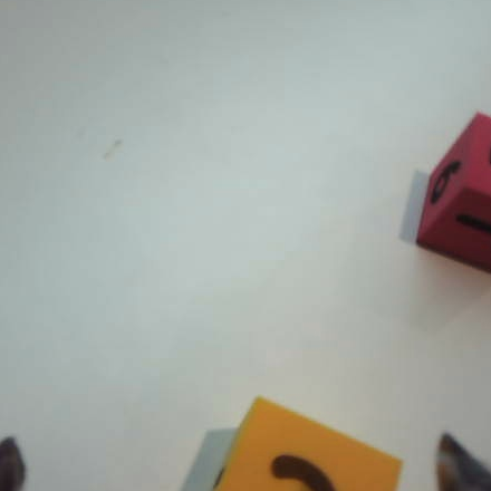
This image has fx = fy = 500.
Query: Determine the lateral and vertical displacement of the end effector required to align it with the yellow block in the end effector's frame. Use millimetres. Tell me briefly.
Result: Go 14 mm right and 49 mm down.
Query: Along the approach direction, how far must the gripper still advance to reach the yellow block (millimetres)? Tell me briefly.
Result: It's 36 mm.
